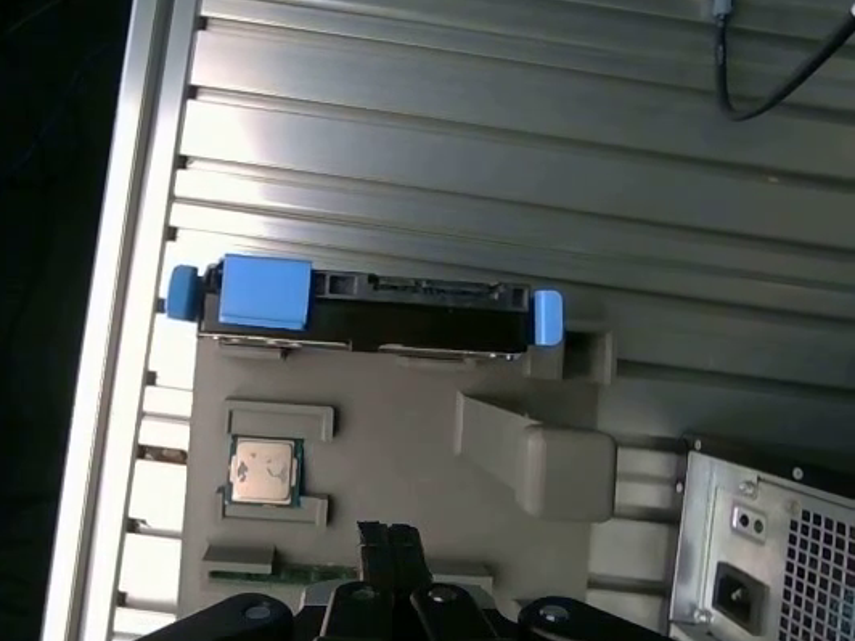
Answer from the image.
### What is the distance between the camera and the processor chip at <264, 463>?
Its depth is about 32.8 cm.

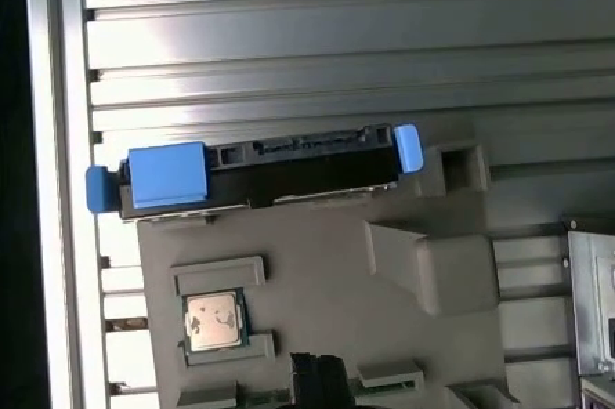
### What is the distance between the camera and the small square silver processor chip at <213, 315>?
Its depth is about 33.0 cm.

